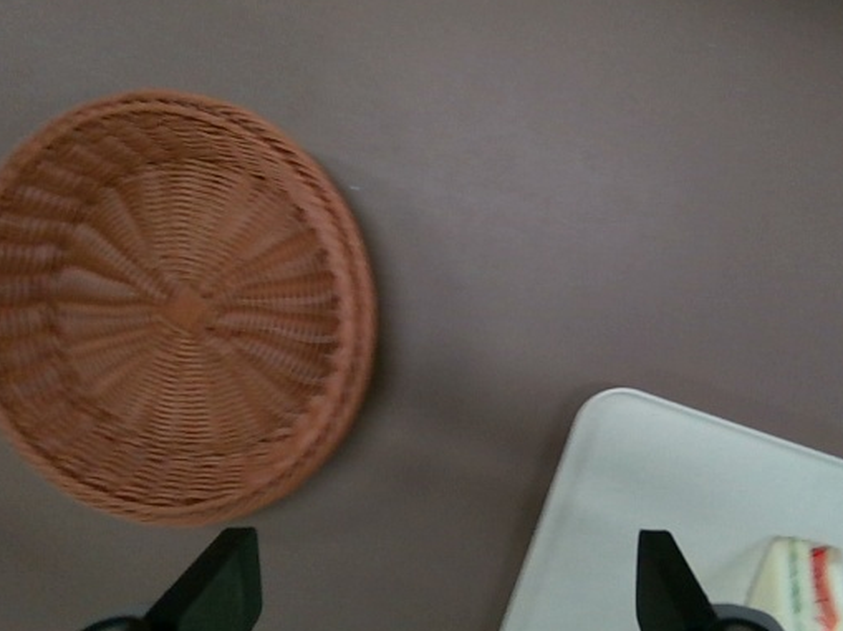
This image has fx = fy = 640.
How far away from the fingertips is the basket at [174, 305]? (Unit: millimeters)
388
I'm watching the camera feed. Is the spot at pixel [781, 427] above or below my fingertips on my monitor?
Above
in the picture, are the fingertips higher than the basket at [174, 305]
No
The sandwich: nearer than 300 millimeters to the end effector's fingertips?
No
